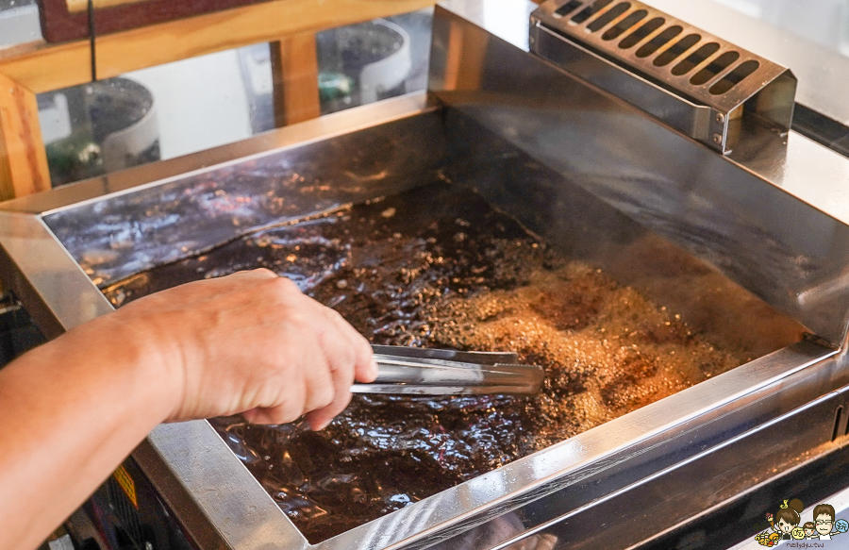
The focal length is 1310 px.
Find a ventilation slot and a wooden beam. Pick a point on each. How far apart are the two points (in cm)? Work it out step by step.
Ventilation slot: at (734, 77), depth ≈ 118.7 cm
Wooden beam: at (295, 79), depth ≈ 149.8 cm
Gap in the image plane ≈ 43.0 cm
Depth gap = 149.8 - 118.7 = 31.1 cm
Straight-line distance = sqrt(gap in the image plane^2 + depth gap^2) = sqrt(43.0^2 + 31.1^2) = 53.1 cm
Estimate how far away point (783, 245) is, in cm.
113.8
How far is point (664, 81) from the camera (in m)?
1.21
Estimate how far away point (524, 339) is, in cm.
127.5
